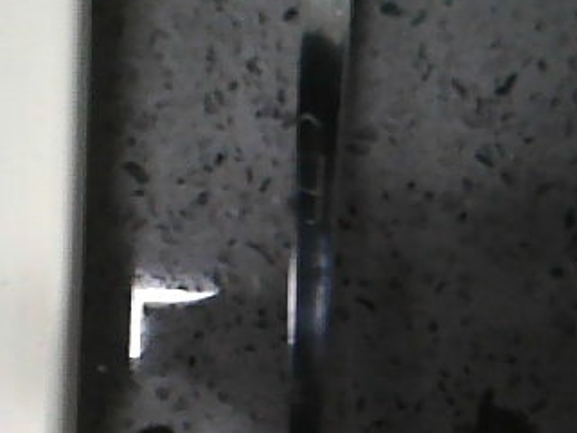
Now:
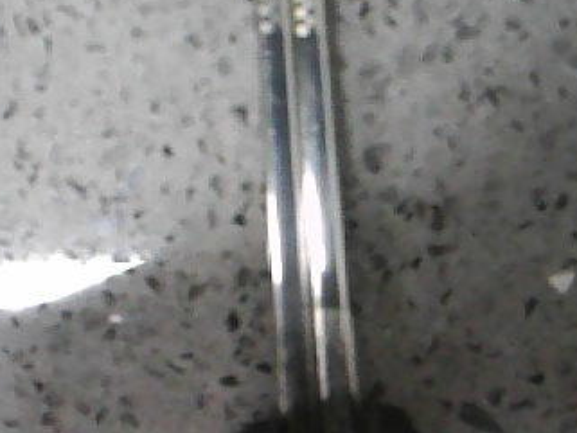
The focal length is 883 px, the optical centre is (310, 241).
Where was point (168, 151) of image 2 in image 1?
[544, 63]
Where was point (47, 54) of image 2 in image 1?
out of view
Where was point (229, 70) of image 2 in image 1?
out of view
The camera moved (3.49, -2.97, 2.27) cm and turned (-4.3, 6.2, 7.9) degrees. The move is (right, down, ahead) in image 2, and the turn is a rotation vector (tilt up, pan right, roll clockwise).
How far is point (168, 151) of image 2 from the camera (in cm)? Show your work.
Same point in image 1: (544, 63)
Lens distortion: small
Corrected for the turn = (544, 63) rotated by (4.3, -6.2, -7.9) degrees = (417, -27)
Shift in x = 417 − 168 = 249 px
Pixels from centre = 417 − 310 = 107 px
Depth = (focal length × move right − pixels from centre × move ahead) / shift = (883 × 3.49 − 107 × 2.27) / 249 = (3081.67 − 242.89) / 249 = 2838.78 / 249 = 11.4 cm
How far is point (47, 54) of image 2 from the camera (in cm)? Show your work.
Same point in image 1: out of view, so can't triangulate
Depth ≈ 11.1 cm
